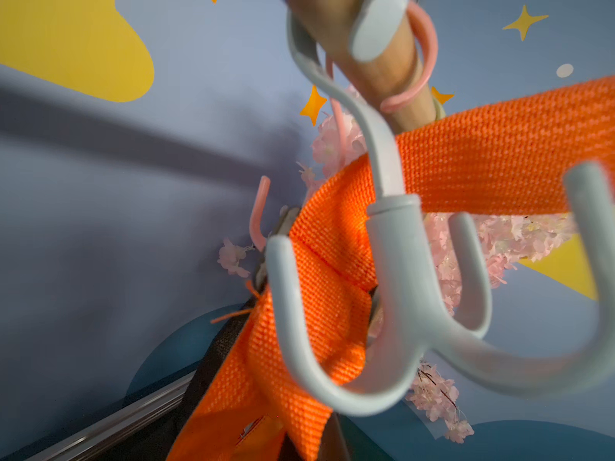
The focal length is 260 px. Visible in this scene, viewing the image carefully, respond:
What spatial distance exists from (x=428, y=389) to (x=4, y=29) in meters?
0.722

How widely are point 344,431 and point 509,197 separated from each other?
712mm

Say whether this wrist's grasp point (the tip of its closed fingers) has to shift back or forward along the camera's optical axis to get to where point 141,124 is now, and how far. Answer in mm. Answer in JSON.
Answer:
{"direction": "forward", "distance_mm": 179}

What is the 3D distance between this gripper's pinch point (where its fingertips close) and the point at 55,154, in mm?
282

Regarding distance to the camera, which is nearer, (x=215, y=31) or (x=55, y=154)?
(x=55, y=154)

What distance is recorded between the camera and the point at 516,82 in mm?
489

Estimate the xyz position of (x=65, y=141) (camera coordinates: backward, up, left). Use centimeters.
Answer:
(-23.0, 7.2, 20.8)

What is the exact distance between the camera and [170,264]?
0.376m

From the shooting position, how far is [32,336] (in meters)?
0.271

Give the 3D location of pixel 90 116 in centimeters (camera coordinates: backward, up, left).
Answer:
(-23.7, 9.4, 19.1)

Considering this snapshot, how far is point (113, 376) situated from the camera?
0.380 metres

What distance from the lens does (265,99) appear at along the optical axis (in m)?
0.385

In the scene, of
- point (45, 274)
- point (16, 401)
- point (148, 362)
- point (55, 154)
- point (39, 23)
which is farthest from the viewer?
point (148, 362)

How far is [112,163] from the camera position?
26.5cm

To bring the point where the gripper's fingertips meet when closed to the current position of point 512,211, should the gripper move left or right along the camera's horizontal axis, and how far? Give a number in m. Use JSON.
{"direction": "right", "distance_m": 0.061}

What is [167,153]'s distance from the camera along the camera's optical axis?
30.3 centimetres

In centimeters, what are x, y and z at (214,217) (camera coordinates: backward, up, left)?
(-40.3, 1.7, 14.3)

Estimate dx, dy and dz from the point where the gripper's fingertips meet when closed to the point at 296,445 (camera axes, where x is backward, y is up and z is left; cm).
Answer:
(3.0, 0.6, 0.4)

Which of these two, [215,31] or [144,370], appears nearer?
[215,31]

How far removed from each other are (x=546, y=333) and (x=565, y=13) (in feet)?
1.736

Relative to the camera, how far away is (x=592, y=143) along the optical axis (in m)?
0.062

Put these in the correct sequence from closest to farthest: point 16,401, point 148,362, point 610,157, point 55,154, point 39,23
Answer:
1. point 610,157
2. point 39,23
3. point 55,154
4. point 16,401
5. point 148,362

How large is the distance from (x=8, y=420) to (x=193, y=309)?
232mm

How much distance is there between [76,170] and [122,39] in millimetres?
116

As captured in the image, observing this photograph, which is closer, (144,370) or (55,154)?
(55,154)

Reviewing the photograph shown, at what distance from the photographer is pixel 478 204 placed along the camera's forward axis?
7.9cm

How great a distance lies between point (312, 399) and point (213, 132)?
0.340 m
